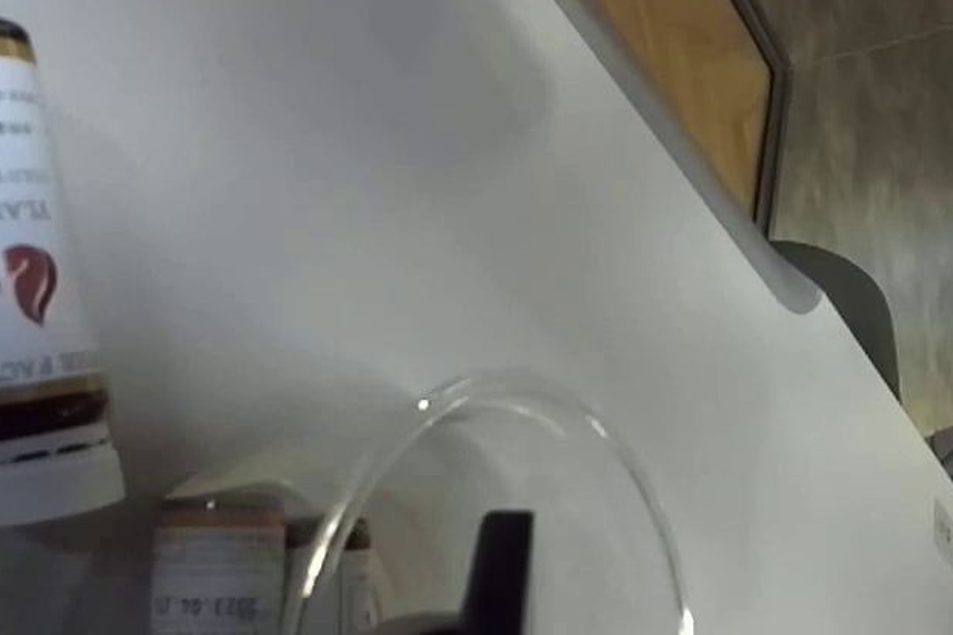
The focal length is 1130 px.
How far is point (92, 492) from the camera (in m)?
0.190
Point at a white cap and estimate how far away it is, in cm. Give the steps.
Pixel: (49, 474)
Opposite edges: (40, 435), (55, 517)
Size in the image = sqrt((55 - 40)**2 + (517 - 435)**2) = 83 px
True size ~ 1.4 cm
Distance from the camera = focal length * true size / size in the image = 1130 * 1.4 / 83 = 19.1 cm
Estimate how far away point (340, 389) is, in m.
0.261
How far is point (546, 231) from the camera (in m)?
0.338
